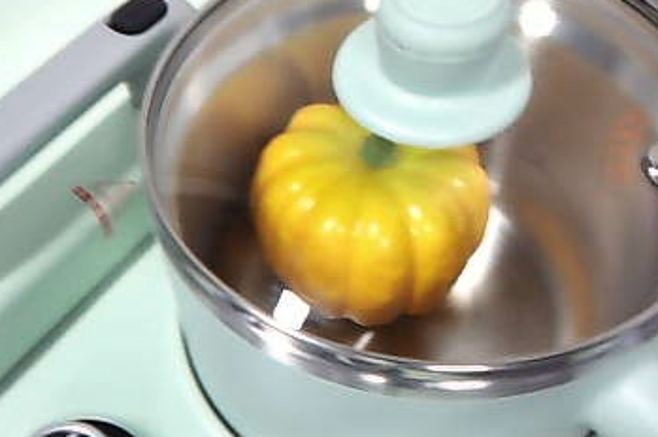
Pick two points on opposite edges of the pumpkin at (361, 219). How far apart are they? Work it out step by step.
Actual size ≈ 7.4 cm
Opposite edges: (252, 187), (471, 252)
Size in pixels = sqrt((471 - 252)^2 + (252 - 187)^2) = 228 px
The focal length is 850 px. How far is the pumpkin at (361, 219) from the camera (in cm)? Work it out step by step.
Depth = focal length * actual size / size in pixels = 850 * 7.4 / 228 = 27.6 cm
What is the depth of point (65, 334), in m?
0.31
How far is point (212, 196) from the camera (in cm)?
27.7
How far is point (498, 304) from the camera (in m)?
0.29
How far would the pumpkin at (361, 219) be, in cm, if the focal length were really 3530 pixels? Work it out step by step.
Depth = focal length * actual size / size in pixels = 3530 * 7.4 / 228 = 114.6 cm
